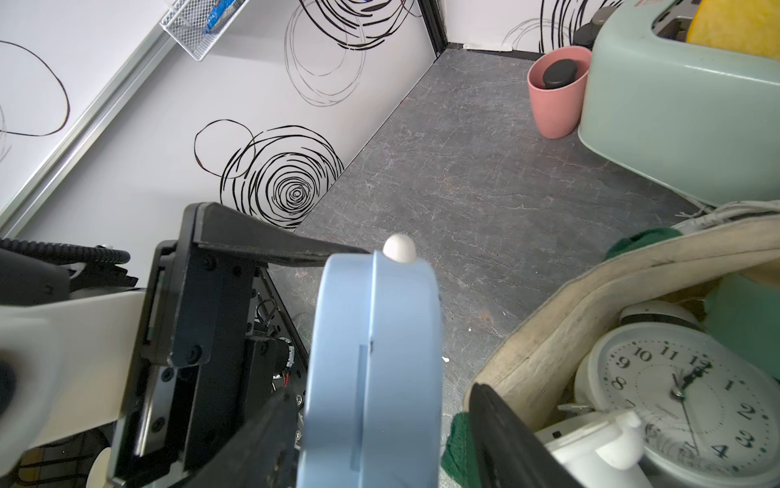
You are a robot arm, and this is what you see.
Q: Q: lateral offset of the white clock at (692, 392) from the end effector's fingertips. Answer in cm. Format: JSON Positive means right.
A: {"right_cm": 21.9}
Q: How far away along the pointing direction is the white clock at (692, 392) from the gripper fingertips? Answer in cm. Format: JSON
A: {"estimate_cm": 6.8}
